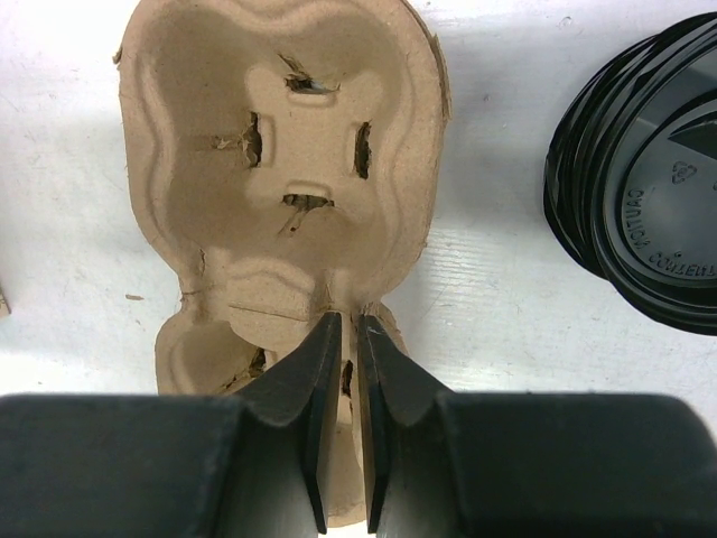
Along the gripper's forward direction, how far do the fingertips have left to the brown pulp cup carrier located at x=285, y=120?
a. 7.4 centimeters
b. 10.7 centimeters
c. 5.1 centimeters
a
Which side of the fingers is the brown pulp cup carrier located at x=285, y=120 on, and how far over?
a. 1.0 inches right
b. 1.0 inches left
b
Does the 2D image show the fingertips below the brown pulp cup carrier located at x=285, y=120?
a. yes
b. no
a
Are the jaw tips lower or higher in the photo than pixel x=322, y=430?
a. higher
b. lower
a
